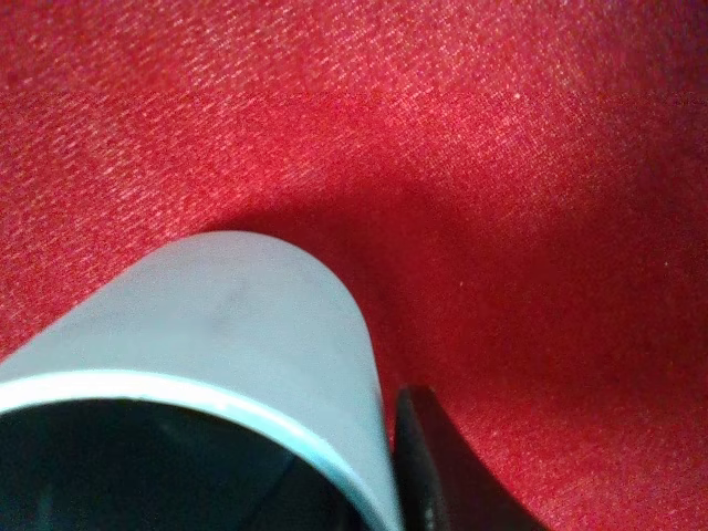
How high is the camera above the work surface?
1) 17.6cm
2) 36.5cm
1
